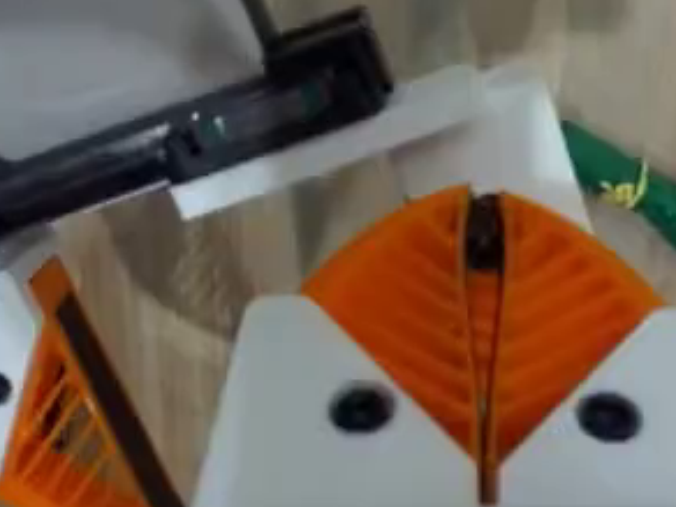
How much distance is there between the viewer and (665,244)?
0.384 metres

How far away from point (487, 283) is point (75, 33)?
3.58 inches

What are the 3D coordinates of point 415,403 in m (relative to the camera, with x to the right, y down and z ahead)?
(0.013, 0.025, 0.141)

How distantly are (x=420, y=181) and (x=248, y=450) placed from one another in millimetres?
83

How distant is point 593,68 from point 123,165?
0.790 ft

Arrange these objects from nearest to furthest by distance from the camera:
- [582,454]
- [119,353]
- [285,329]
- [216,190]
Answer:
[582,454] < [285,329] < [216,190] < [119,353]

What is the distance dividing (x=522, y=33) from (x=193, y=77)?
8.77 inches

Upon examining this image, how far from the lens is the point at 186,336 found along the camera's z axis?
0.410 metres

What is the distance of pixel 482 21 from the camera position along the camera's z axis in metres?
0.357

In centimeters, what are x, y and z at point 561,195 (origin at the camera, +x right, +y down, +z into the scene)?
(5.3, -1.4, 19.5)

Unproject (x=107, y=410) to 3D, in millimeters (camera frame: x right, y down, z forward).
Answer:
(-59, 41, 236)

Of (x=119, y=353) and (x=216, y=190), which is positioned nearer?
(x=216, y=190)

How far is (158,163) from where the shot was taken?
0.190 meters

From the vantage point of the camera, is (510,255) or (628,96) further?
(628,96)

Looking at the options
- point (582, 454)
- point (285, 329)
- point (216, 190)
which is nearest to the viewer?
point (582, 454)

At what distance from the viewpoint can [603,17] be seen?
353 mm

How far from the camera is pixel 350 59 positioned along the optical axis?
17.8cm

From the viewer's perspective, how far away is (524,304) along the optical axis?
0.165 meters

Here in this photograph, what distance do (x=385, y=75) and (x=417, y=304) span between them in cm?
5.4

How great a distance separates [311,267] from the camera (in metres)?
0.397

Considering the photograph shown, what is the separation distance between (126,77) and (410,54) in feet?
0.715

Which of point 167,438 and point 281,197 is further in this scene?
point 167,438

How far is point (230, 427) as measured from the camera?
0.141 meters
